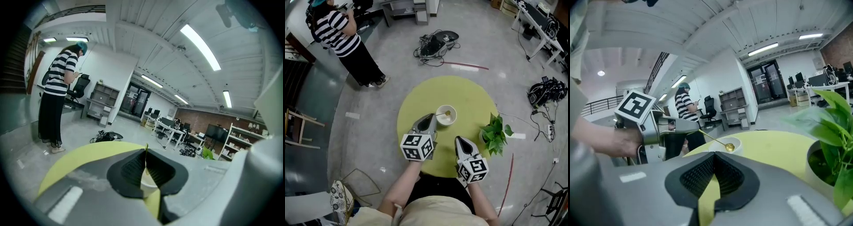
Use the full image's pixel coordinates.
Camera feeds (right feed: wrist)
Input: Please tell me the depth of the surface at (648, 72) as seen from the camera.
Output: 4.25 m.
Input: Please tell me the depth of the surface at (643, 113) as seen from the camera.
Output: 0.11 m.
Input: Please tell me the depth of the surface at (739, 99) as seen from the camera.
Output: 2.41 m.
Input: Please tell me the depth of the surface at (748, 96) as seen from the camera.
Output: 2.33 m.
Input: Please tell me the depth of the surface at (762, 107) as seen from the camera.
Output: 3.75 m.
